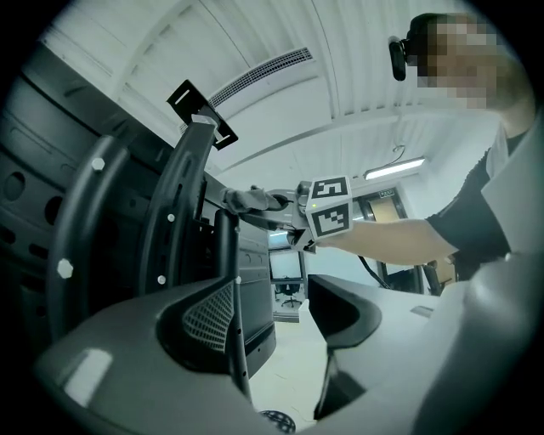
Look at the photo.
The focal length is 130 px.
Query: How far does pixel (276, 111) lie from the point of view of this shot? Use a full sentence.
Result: The depth at pixel (276, 111) is 99.6 cm.
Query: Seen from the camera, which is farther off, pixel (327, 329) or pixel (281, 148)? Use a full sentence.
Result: Of pixel (327, 329) and pixel (281, 148), the one sitting further away is pixel (281, 148).
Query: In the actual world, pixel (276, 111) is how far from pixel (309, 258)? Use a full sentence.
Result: Pixel (276, 111) and pixel (309, 258) sit about 291.0 cm from each other.
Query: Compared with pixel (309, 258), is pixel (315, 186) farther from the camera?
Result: no
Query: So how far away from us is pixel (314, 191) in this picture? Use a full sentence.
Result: The depth of pixel (314, 191) is 19.0 cm.
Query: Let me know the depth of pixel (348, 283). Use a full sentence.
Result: The depth at pixel (348, 283) is 6.5 cm.
